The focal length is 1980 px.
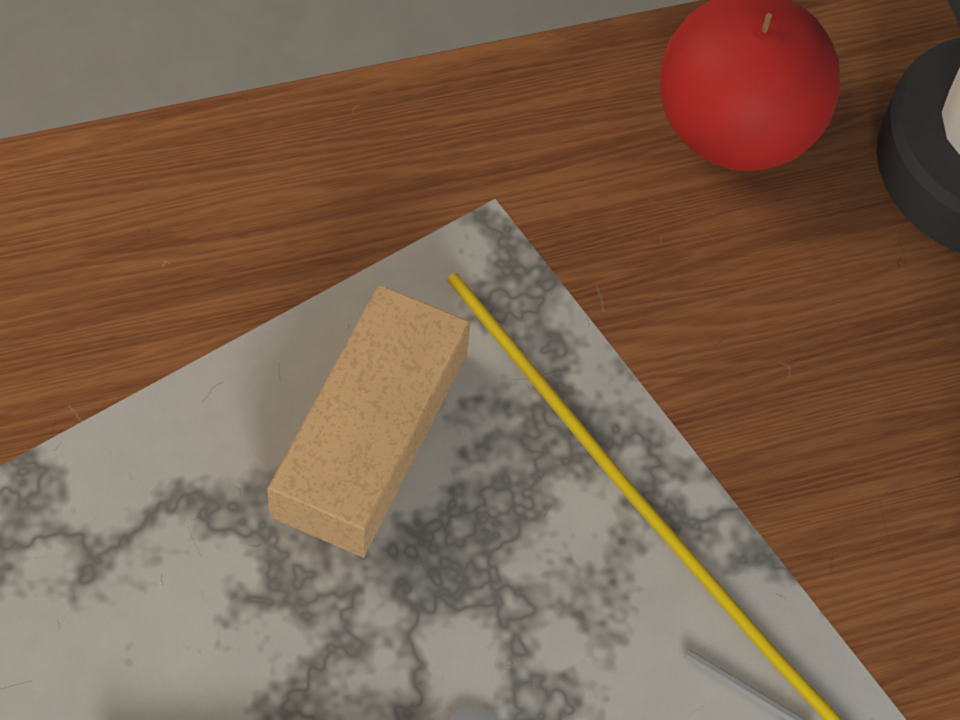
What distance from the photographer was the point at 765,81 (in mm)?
856

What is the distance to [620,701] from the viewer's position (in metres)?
0.791

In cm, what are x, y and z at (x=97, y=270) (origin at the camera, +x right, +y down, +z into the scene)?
(-16.8, -3.9, 87.2)

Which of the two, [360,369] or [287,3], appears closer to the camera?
[360,369]

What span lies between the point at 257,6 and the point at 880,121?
1031 millimetres

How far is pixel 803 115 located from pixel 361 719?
0.323m

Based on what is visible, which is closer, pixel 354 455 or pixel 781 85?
pixel 354 455

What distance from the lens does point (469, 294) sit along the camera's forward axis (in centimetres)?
87.0

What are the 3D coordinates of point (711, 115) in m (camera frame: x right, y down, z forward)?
(0.101, -0.107, 0.866)

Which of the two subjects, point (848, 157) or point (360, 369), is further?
point (848, 157)

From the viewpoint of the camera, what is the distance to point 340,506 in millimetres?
792

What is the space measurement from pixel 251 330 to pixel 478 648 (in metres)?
0.175

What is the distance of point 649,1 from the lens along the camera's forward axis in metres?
1.890

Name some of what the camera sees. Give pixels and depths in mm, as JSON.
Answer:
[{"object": "box", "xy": [369, 421], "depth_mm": 811}]

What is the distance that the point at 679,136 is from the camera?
0.894 metres

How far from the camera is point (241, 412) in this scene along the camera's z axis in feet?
2.764

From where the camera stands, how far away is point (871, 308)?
885 mm

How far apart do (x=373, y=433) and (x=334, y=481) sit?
2.7cm
